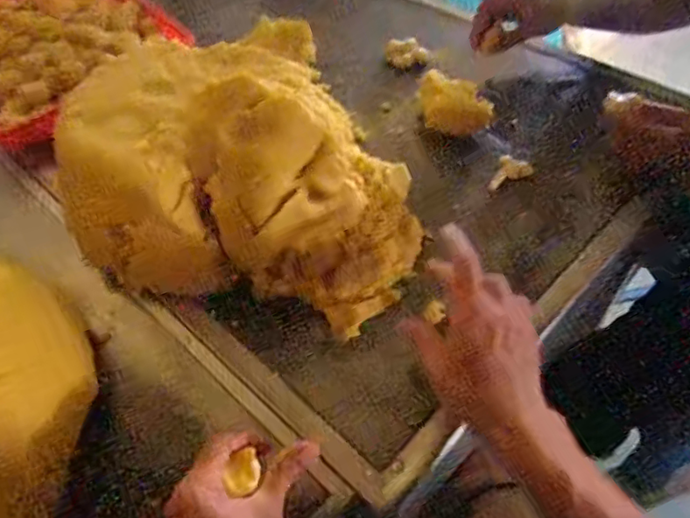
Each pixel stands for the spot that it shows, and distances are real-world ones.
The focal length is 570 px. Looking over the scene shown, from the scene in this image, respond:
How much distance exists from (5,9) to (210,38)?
0.384 m

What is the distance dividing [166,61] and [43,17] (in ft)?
1.406

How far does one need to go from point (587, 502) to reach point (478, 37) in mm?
547

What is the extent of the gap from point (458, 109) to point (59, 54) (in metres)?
0.543

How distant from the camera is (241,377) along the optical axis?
50.7cm

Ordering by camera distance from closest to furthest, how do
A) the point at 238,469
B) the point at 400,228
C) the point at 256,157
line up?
1. the point at 238,469
2. the point at 256,157
3. the point at 400,228

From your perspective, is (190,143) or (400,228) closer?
(190,143)

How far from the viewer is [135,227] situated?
52.2 centimetres

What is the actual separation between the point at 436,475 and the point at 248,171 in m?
0.291

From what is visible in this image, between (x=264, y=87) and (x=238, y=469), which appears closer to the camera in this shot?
(x=238, y=469)

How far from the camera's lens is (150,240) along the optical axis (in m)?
0.522

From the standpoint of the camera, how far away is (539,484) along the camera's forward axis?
40.6 centimetres

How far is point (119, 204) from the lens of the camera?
0.518 m

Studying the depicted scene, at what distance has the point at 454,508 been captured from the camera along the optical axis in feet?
1.403

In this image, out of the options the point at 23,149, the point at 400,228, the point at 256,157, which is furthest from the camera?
the point at 23,149

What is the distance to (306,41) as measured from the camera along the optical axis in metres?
0.774

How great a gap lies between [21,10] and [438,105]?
2.302ft

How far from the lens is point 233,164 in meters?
0.490

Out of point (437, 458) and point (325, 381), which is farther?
point (325, 381)

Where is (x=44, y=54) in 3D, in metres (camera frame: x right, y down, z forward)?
(-0.409, -0.278, 0.775)

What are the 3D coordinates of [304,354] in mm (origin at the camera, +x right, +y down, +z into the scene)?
(-37, 86, 512)

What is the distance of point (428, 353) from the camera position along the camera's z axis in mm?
470

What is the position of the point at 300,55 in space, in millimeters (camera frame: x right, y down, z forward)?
(-60, -277, 775)
